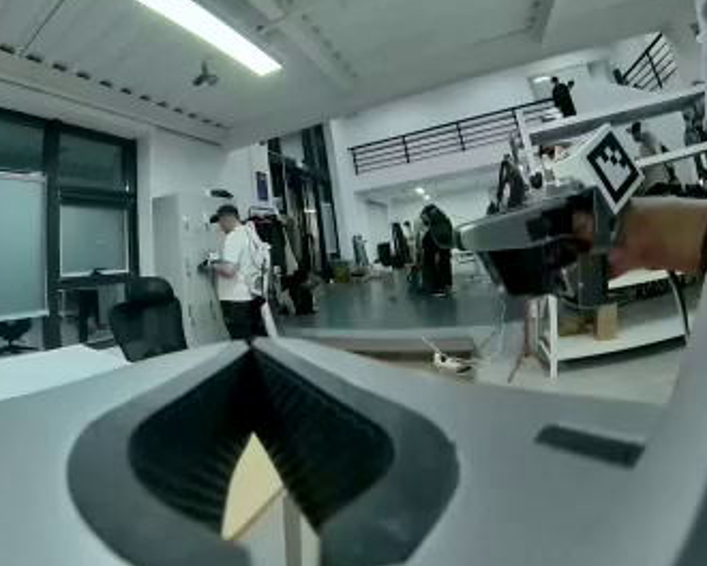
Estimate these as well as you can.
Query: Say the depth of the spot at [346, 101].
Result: around 320.3 centimetres
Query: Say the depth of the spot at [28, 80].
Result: around 132.4 centimetres
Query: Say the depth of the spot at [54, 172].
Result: around 196.3 centimetres
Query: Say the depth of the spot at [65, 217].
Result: around 213.9 centimetres
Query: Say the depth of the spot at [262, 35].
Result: around 194.7 centimetres
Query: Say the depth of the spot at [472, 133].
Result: around 576.1 centimetres
